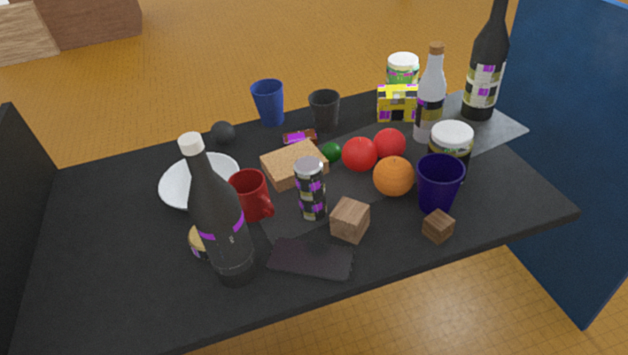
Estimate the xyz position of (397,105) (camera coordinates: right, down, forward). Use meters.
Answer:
(0.204, -0.176, 0.981)

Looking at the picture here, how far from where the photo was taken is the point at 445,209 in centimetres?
76.1

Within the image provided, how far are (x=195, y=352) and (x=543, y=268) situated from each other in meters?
1.176

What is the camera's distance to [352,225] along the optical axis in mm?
710

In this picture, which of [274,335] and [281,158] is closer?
[281,158]

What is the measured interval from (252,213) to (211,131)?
29.2 cm

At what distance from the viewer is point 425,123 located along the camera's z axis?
2.964ft

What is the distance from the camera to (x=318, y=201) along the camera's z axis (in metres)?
0.753

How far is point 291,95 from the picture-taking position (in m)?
2.419

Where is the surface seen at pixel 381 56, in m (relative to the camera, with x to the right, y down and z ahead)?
(0.451, -0.816, 2.686)

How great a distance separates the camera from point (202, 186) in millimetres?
556

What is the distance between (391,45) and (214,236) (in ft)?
8.224

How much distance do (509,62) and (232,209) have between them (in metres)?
1.030

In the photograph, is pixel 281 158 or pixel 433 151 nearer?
pixel 433 151

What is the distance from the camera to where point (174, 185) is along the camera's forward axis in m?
0.886

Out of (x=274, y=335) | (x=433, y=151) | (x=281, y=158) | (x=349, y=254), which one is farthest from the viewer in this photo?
(x=274, y=335)

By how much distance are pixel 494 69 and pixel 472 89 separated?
0.223 feet

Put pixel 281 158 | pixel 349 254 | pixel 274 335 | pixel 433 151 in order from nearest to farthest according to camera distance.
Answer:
pixel 349 254, pixel 433 151, pixel 281 158, pixel 274 335

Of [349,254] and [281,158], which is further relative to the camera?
[281,158]

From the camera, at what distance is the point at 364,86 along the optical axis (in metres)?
2.420

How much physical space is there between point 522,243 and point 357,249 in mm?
929

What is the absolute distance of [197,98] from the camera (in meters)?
2.489

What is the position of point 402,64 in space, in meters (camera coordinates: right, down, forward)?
(0.227, -0.291, 1.027)
